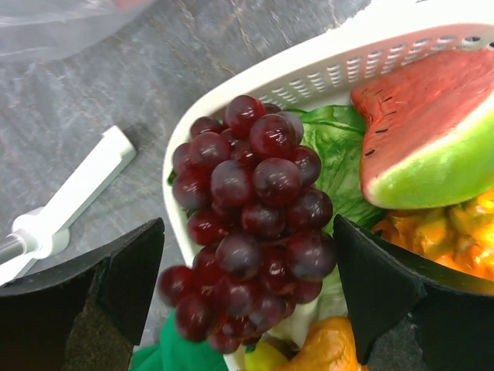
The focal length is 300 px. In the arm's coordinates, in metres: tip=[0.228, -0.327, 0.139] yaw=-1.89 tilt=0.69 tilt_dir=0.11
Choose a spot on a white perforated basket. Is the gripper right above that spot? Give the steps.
White perforated basket: at (314, 73)
Where the gripper would land: (248, 224)
Error right in the picture ≈ 0.021 m
Error up in the picture ≈ 0.074 m
Picture right, in the arm's axes = (cos(yaw), sin(yaw)) = (cos(-1.89), sin(-1.89)) = (-0.314, -0.949)
Picture up, in the arm's axes = (-sin(yaw), cos(yaw)) = (0.949, -0.314)
Move = error right × picture right + error up × picture up = 0.021 × (-0.314, -0.949) + 0.074 × (0.949, -0.314) = (0.064, -0.043) m
New position = tip + move = (0.228, -0.327) + (0.064, -0.043) = (0.292, -0.370) m
Distance to move = √(0.064² + (-0.043)²) = 0.077 m
Lined up (within 0.02 m)? 0.077 ≥ 0.02, so no
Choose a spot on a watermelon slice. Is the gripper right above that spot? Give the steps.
Watermelon slice: at (428, 111)
Where the gripper would land: (248, 224)
Error right in the picture ≈ 0.074 m
Error up in the picture ≈ 0.054 m
Picture right, in the arm's axes = (cos(yaw), sin(yaw)) = (cos(-1.89), sin(-1.89)) = (-0.314, -0.949)
Picture up, in the arm's axes = (-sin(yaw), cos(yaw)) = (0.949, -0.314)
Move = error right × picture right + error up × picture up = 0.074 × (-0.314, -0.949) + 0.054 × (0.949, -0.314) = (0.028, -0.087) m
New position = tip + move = (0.228, -0.327) + (0.028, -0.087) = (0.256, -0.414) m
Distance to move = √(0.028² + (-0.087)²) = 0.091 m
Lined up (within 0.02 m)? 0.091 ≥ 0.02, so no
